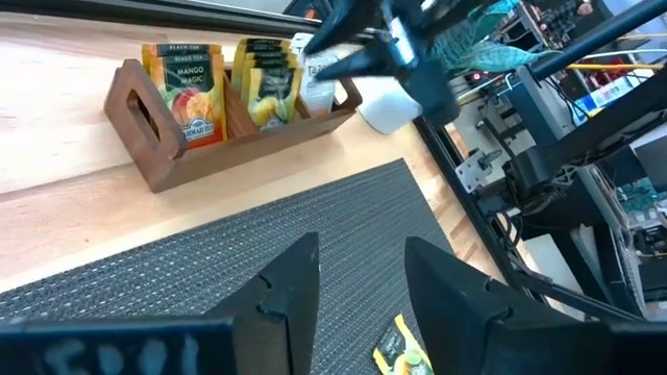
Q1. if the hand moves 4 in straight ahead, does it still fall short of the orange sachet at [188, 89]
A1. yes

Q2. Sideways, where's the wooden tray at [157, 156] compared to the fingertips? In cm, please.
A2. left: 13

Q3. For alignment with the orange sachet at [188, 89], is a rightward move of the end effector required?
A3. no

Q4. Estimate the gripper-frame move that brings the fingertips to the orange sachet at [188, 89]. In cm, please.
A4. left: 12, up: 4, forward: 17

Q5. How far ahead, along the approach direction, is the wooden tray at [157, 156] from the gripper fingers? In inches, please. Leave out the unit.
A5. 5

